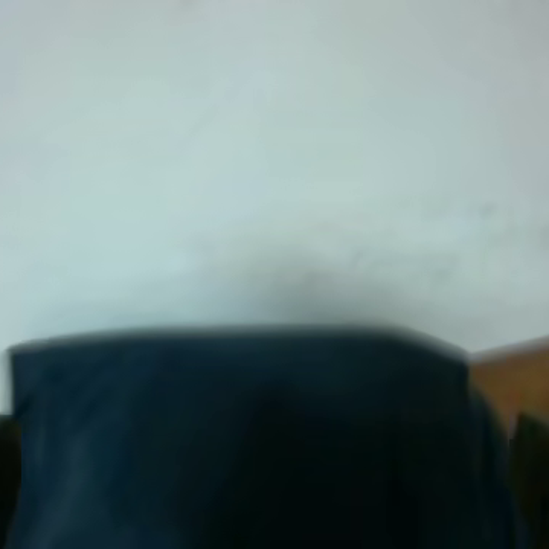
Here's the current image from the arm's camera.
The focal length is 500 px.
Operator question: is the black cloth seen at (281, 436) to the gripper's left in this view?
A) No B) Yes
A
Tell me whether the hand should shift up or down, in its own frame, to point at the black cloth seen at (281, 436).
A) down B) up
A
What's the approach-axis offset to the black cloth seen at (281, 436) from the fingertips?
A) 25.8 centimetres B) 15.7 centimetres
B
